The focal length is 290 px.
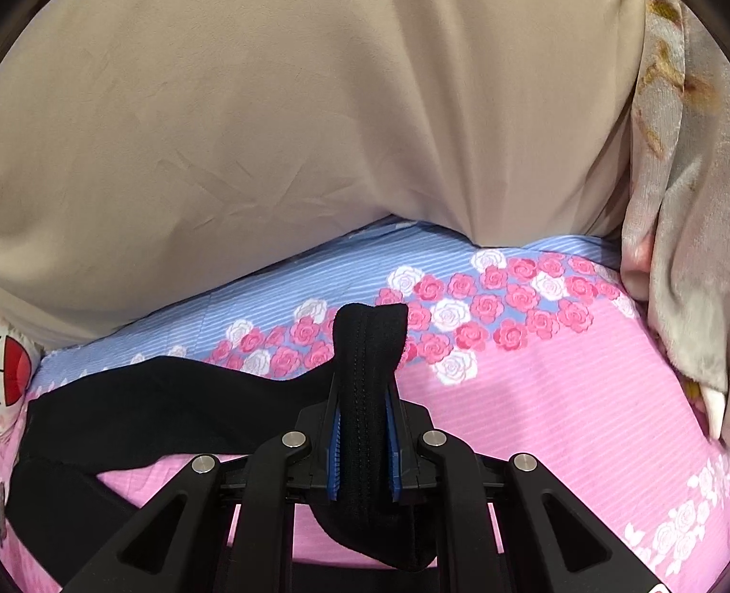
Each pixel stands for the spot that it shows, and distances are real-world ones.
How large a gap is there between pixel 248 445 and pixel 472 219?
25.3 cm

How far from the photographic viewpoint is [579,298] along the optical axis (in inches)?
8.12

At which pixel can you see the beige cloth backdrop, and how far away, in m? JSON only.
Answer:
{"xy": [315, 131], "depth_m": 0.178}

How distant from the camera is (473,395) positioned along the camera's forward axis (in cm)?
18.2

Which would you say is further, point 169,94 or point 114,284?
point 114,284

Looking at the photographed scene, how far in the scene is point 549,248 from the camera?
24.9 centimetres

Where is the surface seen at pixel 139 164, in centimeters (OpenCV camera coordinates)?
(-15.3, -9.2, 14.4)

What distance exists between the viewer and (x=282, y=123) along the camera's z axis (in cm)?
16.5

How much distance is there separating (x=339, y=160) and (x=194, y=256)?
14.8 cm

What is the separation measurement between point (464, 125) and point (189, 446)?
0.310m

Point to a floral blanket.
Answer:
[688, 226]

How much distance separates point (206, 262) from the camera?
0.243 metres

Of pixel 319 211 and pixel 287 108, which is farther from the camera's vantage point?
pixel 319 211

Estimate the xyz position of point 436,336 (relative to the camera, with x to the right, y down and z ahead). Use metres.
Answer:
(0.055, 0.030, 0.222)

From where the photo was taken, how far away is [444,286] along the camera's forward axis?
253 mm

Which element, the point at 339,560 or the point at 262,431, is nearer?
the point at 339,560

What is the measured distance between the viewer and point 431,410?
181mm

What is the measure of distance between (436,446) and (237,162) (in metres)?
0.200

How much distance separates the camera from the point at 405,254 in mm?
289
